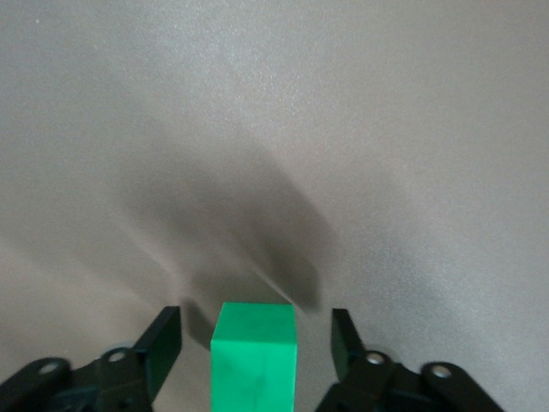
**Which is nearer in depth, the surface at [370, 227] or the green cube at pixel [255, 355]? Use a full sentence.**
Between the green cube at pixel [255, 355] and the surface at [370, 227], the nearer to the camera turns out to be the green cube at pixel [255, 355].

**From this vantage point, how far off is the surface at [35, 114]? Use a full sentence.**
The depth at the surface at [35, 114] is 0.140 metres.

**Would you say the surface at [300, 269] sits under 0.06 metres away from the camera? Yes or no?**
no

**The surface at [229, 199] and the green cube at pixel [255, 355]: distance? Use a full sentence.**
Between the surface at [229, 199] and the green cube at pixel [255, 355], the distance is 0.064 metres.

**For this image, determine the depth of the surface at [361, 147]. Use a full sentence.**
The depth at the surface at [361, 147] is 0.141 metres.

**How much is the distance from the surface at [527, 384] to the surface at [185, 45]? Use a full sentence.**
Measured point to point, the surface at [527, 384] and the surface at [185, 45] are 0.223 metres apart.

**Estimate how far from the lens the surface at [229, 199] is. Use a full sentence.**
From the viewpoint of this photo, the surface at [229, 199] is 0.147 metres away.

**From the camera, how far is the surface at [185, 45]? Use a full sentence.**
The depth at the surface at [185, 45] is 0.134 metres.

